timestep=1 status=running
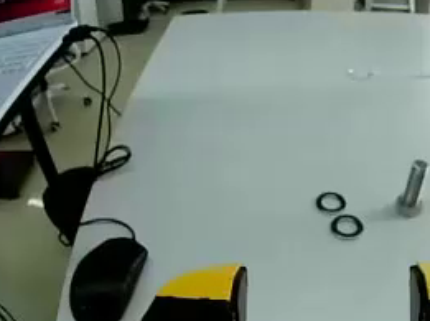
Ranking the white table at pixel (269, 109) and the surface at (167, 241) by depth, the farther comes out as the white table at pixel (269, 109).
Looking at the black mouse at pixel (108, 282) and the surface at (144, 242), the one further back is the surface at (144, 242).
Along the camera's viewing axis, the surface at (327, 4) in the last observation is 2835 millimetres out.
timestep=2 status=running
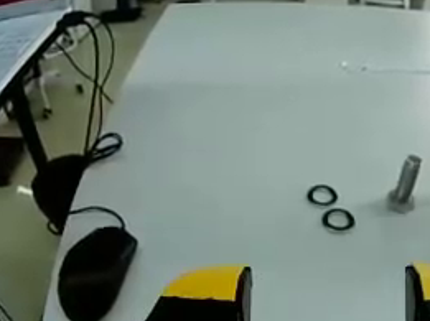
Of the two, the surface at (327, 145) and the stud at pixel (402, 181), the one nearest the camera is the stud at pixel (402, 181).
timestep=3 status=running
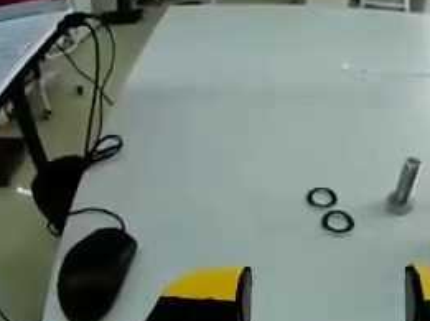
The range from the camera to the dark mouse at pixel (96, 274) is 299 millimetres.
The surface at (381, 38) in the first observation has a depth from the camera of 886 millimetres.
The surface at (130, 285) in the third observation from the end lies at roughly 312 millimetres from the camera.
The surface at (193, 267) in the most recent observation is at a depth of 329 millimetres.
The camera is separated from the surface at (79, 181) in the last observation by 435 millimetres.
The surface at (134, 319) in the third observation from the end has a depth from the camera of 295 millimetres.
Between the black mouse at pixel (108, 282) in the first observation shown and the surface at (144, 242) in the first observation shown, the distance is 76 millimetres.
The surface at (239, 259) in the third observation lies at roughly 334 millimetres from the camera.
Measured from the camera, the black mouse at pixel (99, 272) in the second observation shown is 299 millimetres away.
